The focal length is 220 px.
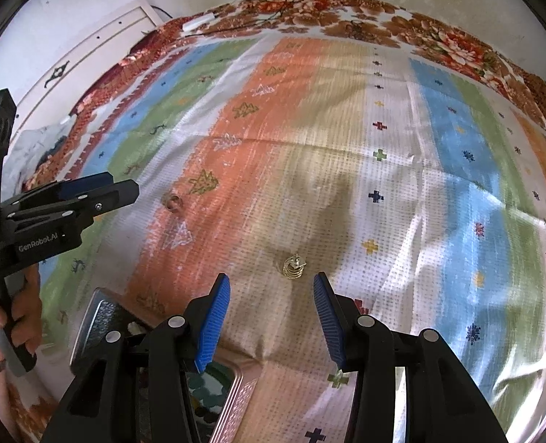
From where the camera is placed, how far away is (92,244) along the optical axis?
0.227 meters

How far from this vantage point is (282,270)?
19.3 cm

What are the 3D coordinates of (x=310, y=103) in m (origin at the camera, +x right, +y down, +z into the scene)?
(0.054, -0.171, 0.289)

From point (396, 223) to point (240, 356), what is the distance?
18.4 cm

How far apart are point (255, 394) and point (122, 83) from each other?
2.687ft

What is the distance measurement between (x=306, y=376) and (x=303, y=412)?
0.033 meters

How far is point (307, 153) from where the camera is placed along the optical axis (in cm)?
24.5

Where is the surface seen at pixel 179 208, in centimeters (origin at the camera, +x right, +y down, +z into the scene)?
(-10.6, -1.5, 23.8)

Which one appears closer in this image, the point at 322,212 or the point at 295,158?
the point at 322,212

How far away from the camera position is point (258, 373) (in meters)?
0.144

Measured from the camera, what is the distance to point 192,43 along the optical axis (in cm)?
52.9

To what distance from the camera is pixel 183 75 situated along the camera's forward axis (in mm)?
407

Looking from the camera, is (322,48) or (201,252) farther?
(322,48)

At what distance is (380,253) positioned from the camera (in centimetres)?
18.3

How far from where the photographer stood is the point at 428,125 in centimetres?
24.5

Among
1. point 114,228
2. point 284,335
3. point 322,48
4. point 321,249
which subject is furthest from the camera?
point 322,48

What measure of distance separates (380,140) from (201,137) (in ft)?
0.777

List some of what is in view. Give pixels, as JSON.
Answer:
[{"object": "ring", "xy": [172, 202]}, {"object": "open jewelry box", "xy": [224, 399]}]
